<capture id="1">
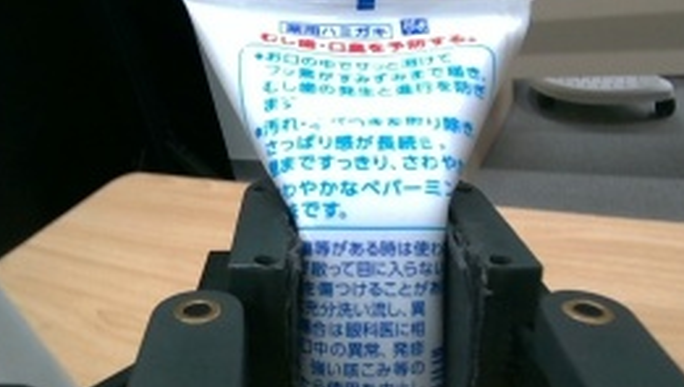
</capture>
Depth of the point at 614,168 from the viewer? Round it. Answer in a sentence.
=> Its depth is about 146 centimeters.
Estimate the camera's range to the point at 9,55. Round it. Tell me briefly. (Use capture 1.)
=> Looks like 120 centimeters.
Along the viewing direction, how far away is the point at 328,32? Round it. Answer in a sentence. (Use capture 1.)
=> The depth is 9 centimeters.
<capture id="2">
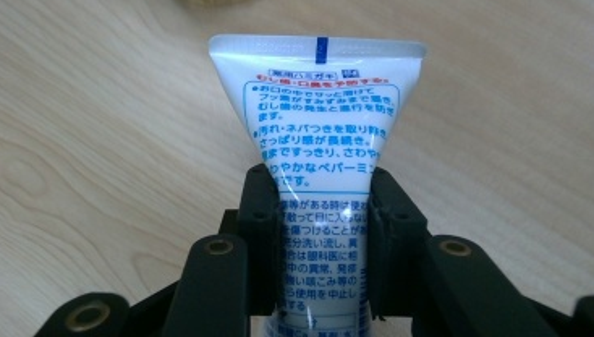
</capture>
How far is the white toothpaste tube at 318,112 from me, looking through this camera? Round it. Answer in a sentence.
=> That's 8 centimeters.
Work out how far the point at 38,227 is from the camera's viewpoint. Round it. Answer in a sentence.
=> Its depth is about 15 centimeters.
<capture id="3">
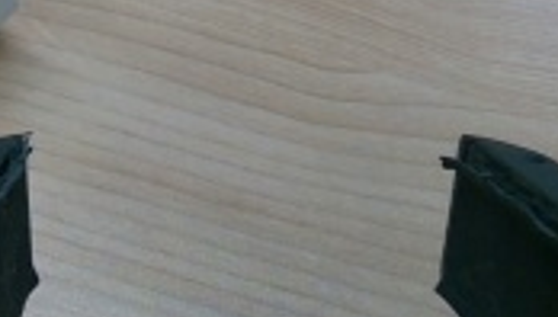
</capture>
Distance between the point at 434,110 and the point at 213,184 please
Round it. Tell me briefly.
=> About 6 centimeters, straight-line.
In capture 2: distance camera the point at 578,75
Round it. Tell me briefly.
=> Roughly 16 centimeters from the viewpoint.
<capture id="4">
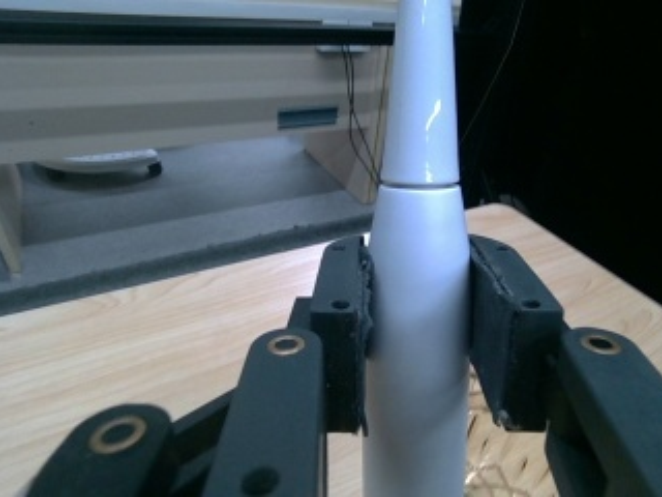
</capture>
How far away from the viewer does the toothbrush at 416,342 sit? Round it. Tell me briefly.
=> 9 centimeters, roughly.
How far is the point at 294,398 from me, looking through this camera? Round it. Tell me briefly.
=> 6 centimeters, roughly.
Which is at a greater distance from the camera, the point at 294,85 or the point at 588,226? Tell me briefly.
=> The point at 294,85, by depth.
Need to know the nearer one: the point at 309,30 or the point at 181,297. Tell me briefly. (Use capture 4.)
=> The point at 181,297.
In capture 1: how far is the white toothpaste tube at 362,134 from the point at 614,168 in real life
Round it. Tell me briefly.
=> approx 153 centimeters
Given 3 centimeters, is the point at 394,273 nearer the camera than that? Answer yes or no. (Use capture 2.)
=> no
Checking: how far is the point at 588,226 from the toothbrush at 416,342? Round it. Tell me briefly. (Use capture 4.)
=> About 118 centimeters apart.
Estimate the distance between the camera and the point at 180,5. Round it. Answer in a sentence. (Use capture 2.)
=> I'd say 17 centimeters.
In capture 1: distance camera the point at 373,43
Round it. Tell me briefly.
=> Close to 9 centimeters.
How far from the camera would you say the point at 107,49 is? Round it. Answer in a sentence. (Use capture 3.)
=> It's roughly 18 centimeters from the lens.
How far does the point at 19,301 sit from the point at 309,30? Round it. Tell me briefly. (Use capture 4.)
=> Roughly 99 centimeters.
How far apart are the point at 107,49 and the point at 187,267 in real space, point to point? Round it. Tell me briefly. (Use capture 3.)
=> ~6 centimeters
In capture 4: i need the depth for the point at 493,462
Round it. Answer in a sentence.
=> I'd say 30 centimeters.
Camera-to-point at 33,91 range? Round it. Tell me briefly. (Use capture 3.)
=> 17 centimeters from the camera.
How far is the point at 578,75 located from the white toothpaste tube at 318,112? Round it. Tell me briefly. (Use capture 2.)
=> Straight line: 14 centimeters.
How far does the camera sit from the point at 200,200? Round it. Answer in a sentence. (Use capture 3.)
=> The camera is 16 centimeters from the point at 200,200.
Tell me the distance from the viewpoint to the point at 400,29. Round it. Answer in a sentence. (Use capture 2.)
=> I'd estimate 16 centimeters.
